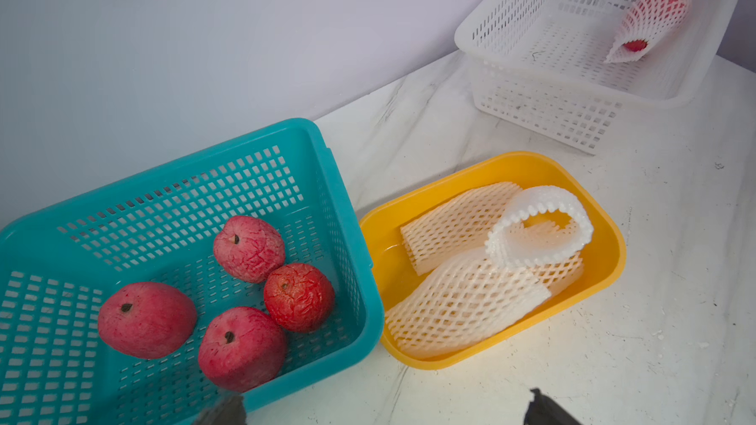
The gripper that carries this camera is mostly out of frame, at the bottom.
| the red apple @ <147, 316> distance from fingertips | 29.6 centimeters |
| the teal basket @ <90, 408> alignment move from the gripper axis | 31.0 centimeters left / 18.2 centimeters down |
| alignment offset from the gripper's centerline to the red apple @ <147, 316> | 23.5 centimeters left / 9.0 centimeters down |
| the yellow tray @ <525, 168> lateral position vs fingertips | 15.4 centimeters right |
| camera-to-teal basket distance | 29.5 centimeters |
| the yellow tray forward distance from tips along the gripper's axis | 26.8 centimeters |
